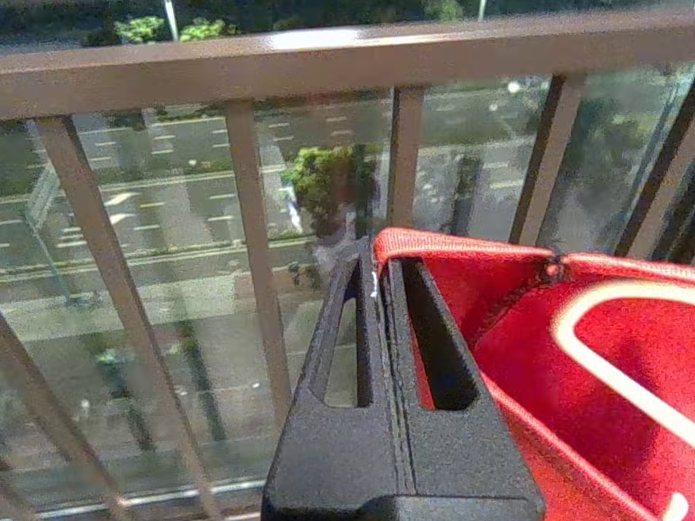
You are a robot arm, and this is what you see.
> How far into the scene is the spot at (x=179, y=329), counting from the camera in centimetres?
About 59.5cm
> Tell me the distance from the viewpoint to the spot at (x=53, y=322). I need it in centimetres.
About 55.8cm
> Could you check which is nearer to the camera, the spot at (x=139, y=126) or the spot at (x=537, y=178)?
The spot at (x=139, y=126)
